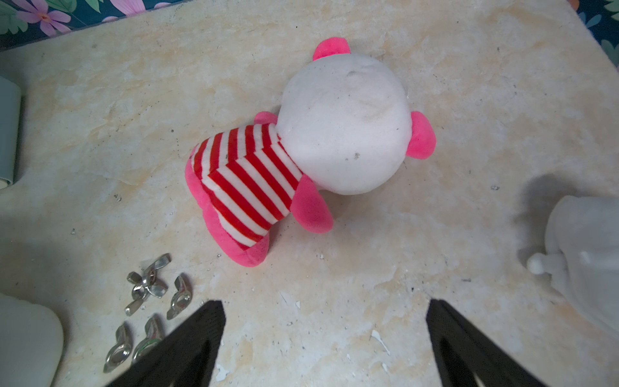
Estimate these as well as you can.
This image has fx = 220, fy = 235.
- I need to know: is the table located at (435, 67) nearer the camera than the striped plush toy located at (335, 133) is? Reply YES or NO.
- NO
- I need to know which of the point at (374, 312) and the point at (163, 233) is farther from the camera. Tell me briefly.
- The farther one is the point at (163, 233).
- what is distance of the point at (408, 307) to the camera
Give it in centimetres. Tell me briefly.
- About 18.4 centimeters from the camera.
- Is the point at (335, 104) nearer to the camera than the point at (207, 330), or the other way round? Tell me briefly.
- Closer: the point at (207, 330)
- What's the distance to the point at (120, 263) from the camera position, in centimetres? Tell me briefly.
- Its depth is about 21.9 centimeters.
